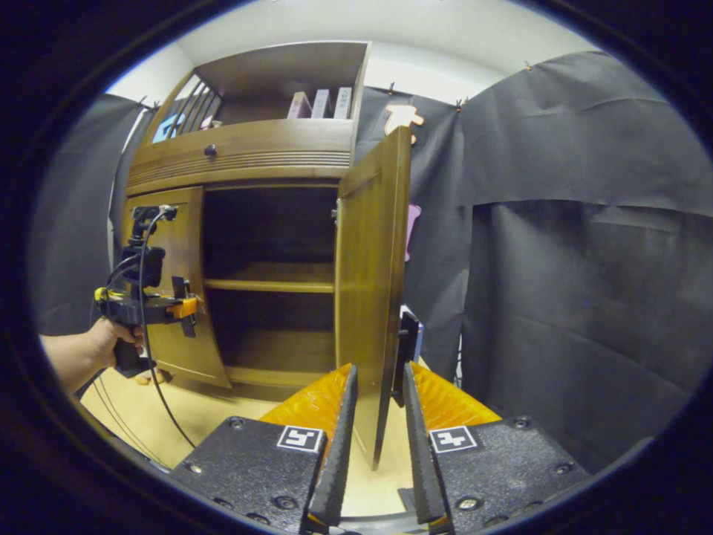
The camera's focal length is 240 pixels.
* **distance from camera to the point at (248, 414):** 48cm
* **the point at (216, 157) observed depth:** 38cm
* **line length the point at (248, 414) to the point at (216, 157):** 70cm
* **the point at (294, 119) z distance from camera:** 39cm
